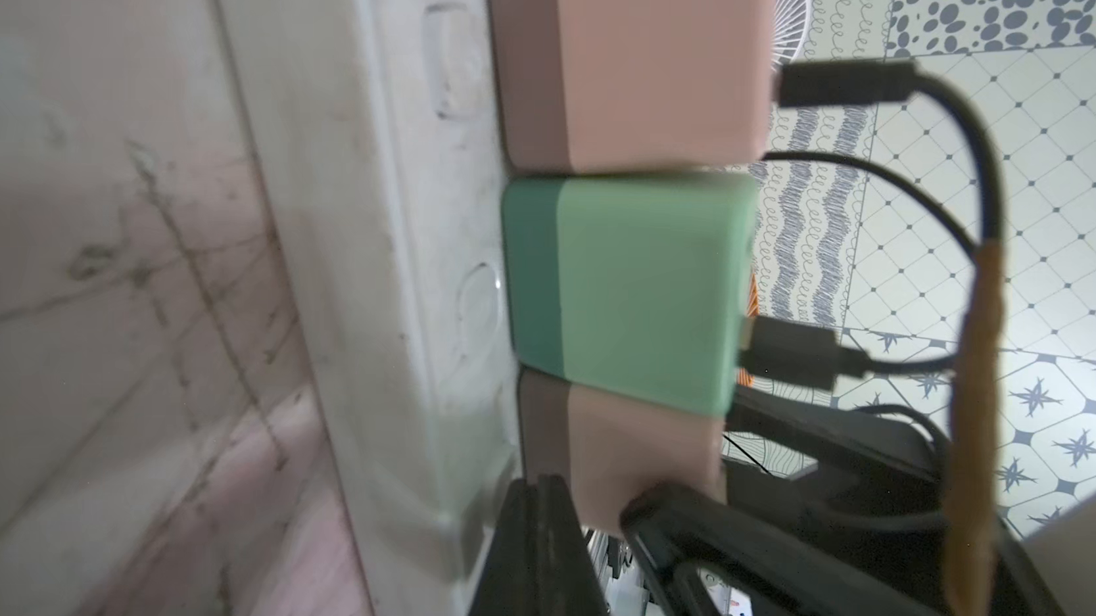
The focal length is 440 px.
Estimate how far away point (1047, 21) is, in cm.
52.5
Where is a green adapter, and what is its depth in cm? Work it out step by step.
Location: (625, 250)
Opposite edges: (624, 394), (630, 176)
Size in pixels = sqrt((630 - 624)^2 + (394 - 176)^2) = 218 px
Actual size ≈ 4.2 cm
Depth = focal length * actual size / size in pixels = 440 * 4.2 / 218 = 8.5 cm
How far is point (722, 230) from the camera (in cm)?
7.4
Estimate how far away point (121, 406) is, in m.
0.060
